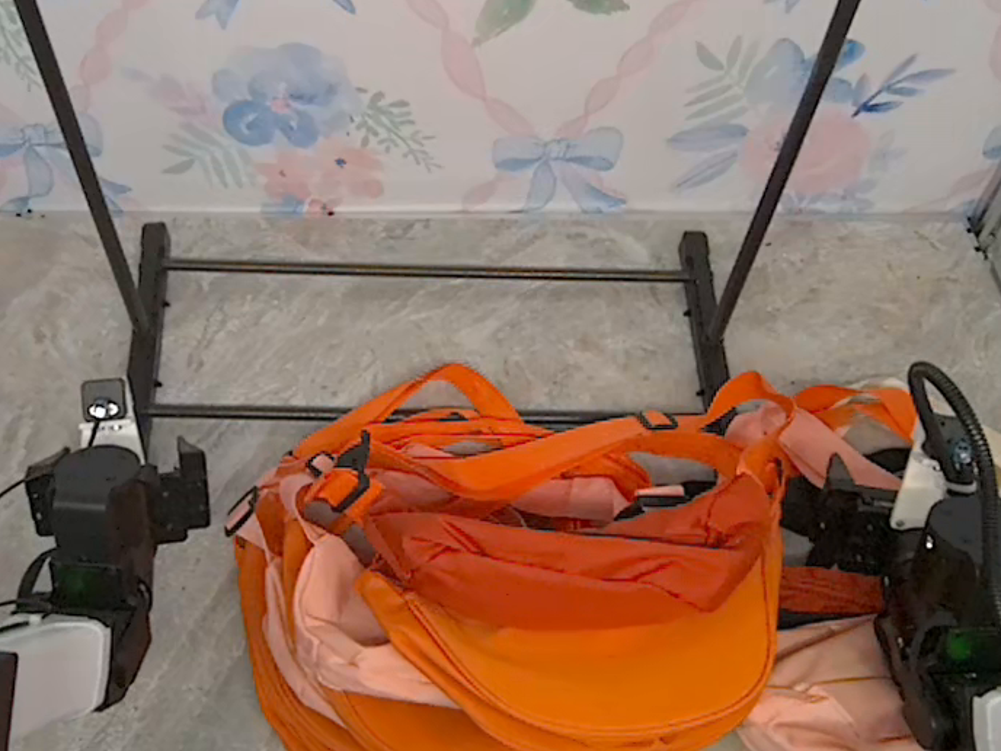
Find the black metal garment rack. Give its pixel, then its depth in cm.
(218, 326), 113.9 cm
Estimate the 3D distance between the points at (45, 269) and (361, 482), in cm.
52.8
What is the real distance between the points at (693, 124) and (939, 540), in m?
0.605
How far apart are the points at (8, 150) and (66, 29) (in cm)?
19.3
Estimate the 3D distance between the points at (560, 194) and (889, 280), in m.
0.371
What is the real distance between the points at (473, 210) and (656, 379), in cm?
30.5
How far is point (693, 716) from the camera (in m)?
0.678
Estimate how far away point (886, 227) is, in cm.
123.5
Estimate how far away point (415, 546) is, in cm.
75.5
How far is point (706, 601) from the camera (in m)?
0.717
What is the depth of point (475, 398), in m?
1.065
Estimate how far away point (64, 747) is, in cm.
86.7
